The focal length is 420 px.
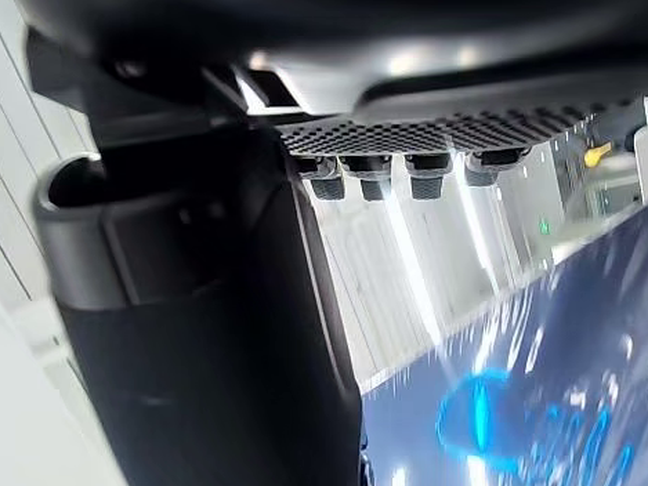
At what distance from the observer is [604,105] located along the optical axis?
0.058 meters

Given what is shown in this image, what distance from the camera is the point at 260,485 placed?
58 millimetres

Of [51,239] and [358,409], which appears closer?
[51,239]

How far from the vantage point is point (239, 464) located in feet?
0.184

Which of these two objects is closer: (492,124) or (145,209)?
(145,209)

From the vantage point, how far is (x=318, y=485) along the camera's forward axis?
0.205 feet

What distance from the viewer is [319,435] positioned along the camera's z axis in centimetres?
6.2

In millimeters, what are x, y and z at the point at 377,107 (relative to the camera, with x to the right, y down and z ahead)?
(8, -19, 60)

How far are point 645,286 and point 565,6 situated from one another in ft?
0.459

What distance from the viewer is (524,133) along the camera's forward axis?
0.076 meters

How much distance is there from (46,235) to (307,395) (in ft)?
0.124

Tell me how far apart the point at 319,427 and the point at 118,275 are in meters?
0.035

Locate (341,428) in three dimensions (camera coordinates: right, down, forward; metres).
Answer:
(0.003, 0.031, 0.068)

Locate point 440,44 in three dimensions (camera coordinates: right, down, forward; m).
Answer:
(0.013, -0.023, 0.048)

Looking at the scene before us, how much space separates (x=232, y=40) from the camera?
4.9 centimetres

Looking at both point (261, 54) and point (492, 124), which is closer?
point (261, 54)

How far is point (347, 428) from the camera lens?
70 mm

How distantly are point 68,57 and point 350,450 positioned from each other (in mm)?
68

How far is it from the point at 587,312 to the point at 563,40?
0.448ft

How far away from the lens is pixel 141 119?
5.5 centimetres

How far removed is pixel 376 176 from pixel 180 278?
10.5 centimetres
